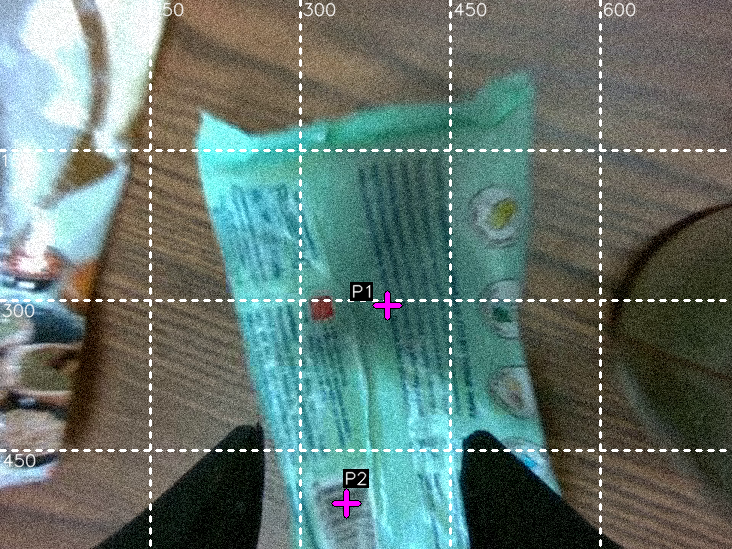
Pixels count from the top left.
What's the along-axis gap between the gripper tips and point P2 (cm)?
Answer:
1.7 centimetres.
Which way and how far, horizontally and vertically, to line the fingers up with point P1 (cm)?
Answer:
Jog 0.5 centimetres right and 1.8 centimetres up.
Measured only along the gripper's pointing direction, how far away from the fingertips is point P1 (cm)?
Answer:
2.7 centimetres or so.
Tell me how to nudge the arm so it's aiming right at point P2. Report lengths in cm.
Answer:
Needs 0.5 centimetres left and 3.4 centimetres down to point at point P2.
